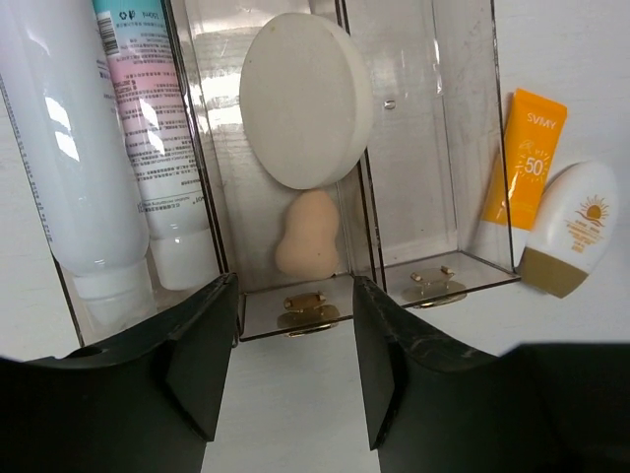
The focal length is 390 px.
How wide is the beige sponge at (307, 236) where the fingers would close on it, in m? 0.032 m
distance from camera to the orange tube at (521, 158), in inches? 10.0 in
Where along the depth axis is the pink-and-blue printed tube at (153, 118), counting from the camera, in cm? 19.1 cm
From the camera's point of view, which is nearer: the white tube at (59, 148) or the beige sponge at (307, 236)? the white tube
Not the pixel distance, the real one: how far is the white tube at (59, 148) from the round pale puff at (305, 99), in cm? 11.3 cm
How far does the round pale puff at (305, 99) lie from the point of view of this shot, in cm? 19.1 cm
